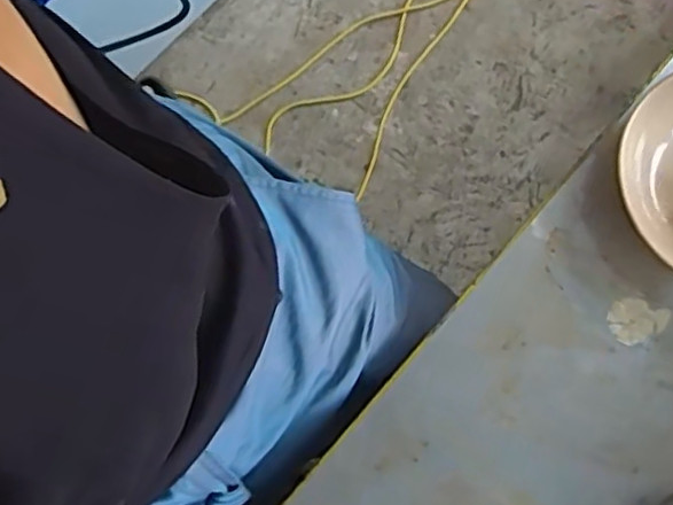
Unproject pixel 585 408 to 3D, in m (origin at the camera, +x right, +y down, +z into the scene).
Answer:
(0.186, 0.116, 0.529)

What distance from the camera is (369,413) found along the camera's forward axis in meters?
0.55

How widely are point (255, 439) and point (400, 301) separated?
149mm

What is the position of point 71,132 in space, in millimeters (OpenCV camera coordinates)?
(-85, -39, 245)

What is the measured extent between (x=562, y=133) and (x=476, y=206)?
218 millimetres

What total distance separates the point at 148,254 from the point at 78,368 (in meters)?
0.05

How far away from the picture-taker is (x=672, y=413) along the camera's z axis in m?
0.52

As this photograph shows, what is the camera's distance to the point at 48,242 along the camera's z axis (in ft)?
0.85

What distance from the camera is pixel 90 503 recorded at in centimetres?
38.5

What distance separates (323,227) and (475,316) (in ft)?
0.45

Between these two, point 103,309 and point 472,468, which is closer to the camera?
point 103,309

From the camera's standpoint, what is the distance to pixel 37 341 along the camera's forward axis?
281 millimetres

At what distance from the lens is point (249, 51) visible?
138.9cm

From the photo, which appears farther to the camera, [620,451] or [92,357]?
[620,451]

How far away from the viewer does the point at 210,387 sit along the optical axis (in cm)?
46.8

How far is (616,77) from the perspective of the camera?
1.33m

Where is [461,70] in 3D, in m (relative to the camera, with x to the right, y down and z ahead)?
(0.238, -0.345, 1.341)

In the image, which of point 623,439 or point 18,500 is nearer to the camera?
point 18,500

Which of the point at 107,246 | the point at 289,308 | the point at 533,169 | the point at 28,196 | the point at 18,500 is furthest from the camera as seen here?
the point at 533,169

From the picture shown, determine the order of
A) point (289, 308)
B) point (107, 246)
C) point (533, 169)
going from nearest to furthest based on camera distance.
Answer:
1. point (107, 246)
2. point (289, 308)
3. point (533, 169)

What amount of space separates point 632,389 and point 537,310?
9.1 centimetres

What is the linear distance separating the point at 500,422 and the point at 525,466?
36 mm

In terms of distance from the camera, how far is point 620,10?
1332 millimetres
